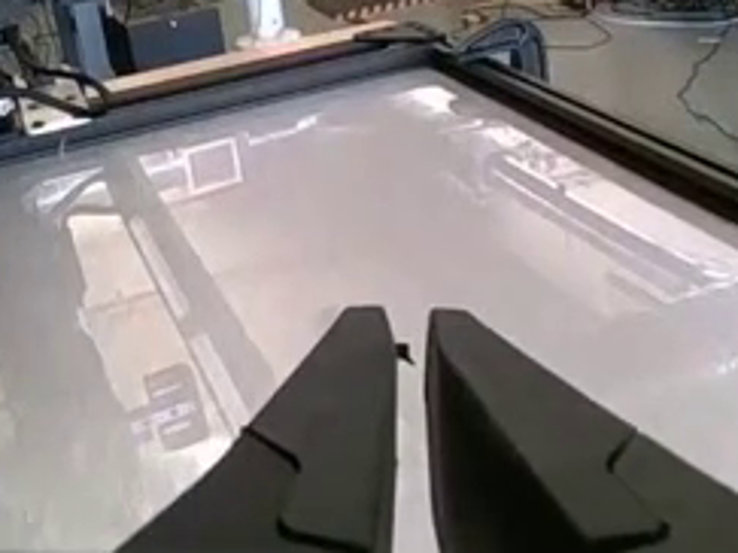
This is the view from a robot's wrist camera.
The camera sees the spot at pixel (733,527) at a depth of 6.4 centimeters.
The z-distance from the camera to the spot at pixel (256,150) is 60.4 centimeters.
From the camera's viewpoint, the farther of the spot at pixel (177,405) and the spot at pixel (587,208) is the spot at pixel (587,208).
